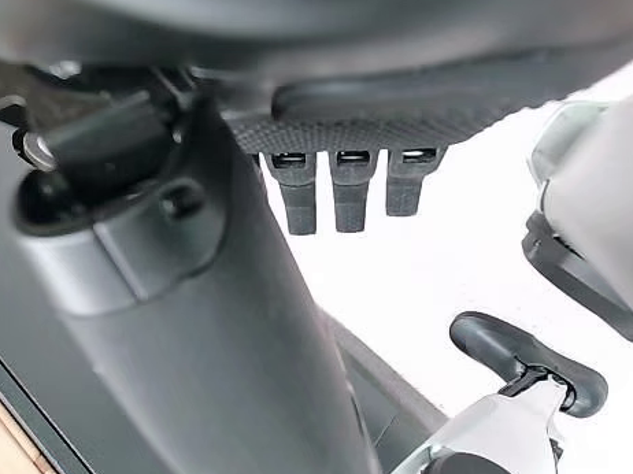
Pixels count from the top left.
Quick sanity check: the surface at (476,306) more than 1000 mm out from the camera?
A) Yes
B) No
B) No
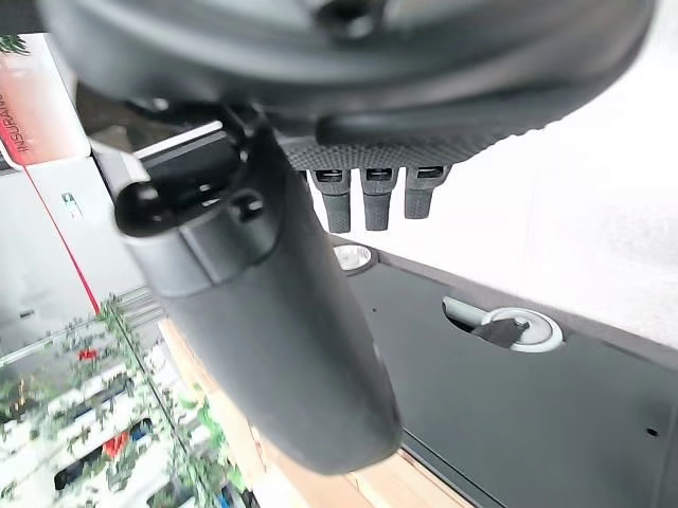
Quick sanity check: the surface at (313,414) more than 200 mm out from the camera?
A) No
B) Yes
A) No
